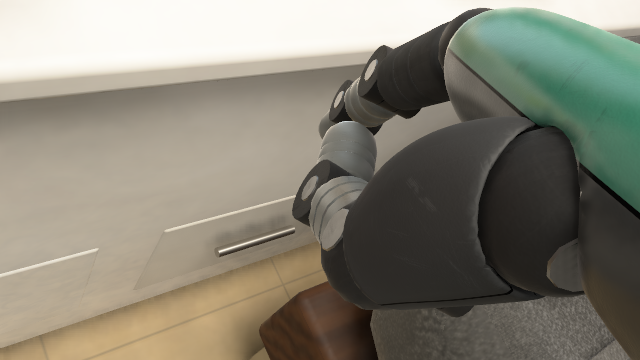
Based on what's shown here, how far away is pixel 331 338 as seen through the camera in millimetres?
895

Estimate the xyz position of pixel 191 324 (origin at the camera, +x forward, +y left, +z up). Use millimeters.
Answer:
(1131, 264, -297)

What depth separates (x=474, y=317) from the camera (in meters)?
0.716

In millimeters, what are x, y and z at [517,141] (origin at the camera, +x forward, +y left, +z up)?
(100, -36, 7)

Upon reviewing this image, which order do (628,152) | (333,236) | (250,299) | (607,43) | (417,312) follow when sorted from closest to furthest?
(628,152)
(607,43)
(333,236)
(417,312)
(250,299)

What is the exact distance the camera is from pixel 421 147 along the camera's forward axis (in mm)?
112

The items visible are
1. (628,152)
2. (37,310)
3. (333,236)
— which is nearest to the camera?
(628,152)

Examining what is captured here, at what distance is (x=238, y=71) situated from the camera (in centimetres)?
46.4

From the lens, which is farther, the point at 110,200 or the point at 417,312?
the point at 417,312

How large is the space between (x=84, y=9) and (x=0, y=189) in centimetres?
23.1

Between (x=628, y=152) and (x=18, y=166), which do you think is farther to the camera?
(x=18, y=166)

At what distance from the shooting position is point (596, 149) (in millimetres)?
85

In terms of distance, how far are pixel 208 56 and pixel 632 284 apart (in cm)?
39.7

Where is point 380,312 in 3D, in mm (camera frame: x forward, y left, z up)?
(825, -91, -198)

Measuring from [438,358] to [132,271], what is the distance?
512 millimetres

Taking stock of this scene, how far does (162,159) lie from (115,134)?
0.093 meters

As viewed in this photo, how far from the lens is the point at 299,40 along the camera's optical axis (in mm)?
486

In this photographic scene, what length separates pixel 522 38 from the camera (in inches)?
4.66

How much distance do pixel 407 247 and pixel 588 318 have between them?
2.535ft

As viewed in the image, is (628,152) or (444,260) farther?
(444,260)

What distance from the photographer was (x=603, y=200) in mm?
81

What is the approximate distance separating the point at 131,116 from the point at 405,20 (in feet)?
0.965

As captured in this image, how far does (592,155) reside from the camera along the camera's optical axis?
0.085 m
